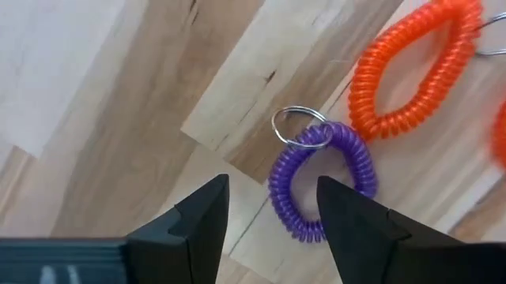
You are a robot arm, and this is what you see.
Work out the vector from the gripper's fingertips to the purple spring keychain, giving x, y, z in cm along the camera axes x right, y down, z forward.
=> (2.0, -2.3, -1.0)
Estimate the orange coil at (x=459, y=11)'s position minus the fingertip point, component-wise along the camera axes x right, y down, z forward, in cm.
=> (6.5, -6.8, -1.7)
